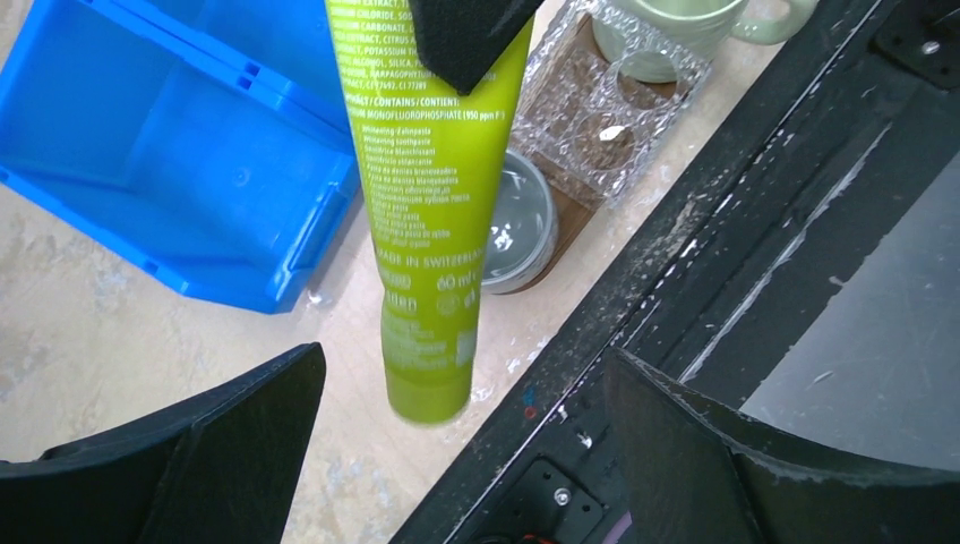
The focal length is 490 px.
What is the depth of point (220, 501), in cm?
9.0
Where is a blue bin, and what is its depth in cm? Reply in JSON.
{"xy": [178, 159], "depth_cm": 45.2}
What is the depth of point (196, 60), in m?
0.330
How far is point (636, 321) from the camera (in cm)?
40.1
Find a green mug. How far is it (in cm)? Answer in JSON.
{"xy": [697, 23], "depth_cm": 28.7}
